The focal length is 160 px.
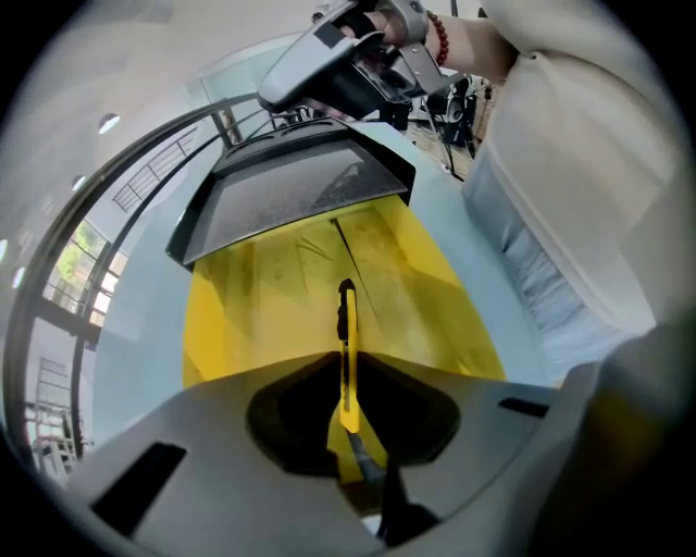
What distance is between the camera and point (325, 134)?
0.609ft

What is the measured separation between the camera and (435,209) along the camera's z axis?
9.04 inches

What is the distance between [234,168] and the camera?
174mm

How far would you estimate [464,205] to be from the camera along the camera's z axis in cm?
23.2

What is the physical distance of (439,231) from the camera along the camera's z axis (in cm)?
20.7

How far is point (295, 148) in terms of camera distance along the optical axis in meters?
0.19

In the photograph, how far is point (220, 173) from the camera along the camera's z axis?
0.560 feet

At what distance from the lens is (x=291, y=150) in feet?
0.61

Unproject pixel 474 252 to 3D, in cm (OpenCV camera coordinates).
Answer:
(17.0, -3.3, 18.7)

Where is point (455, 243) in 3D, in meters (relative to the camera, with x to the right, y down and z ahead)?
(0.145, -0.047, 0.196)

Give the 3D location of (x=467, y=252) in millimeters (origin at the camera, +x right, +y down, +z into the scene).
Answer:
(157, -33, 188)

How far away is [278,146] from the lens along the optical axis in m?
0.18
